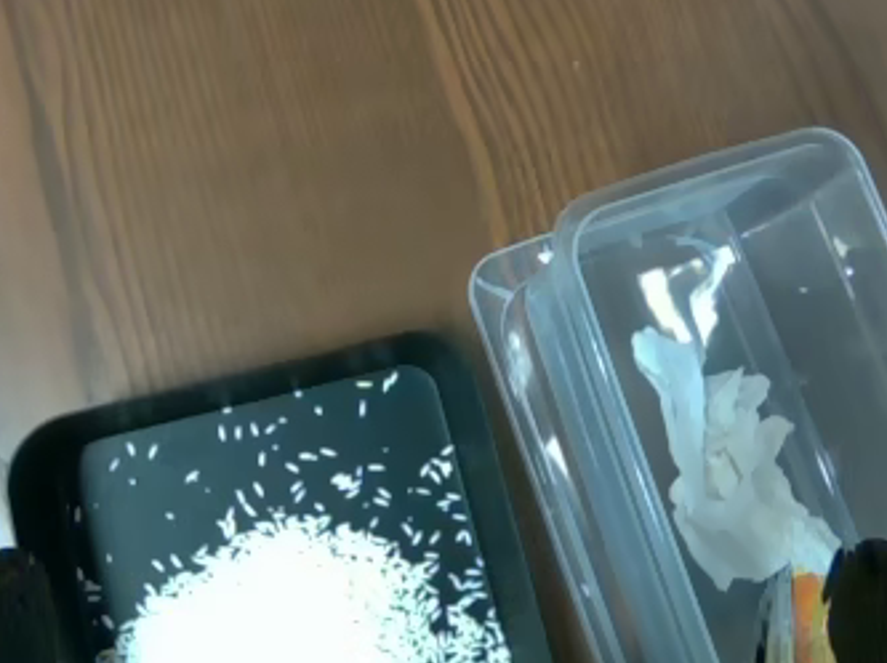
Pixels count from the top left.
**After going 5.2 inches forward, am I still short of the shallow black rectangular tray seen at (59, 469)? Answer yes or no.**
yes

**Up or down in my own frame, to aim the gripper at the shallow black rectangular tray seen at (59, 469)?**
down

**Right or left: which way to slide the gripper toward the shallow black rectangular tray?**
left

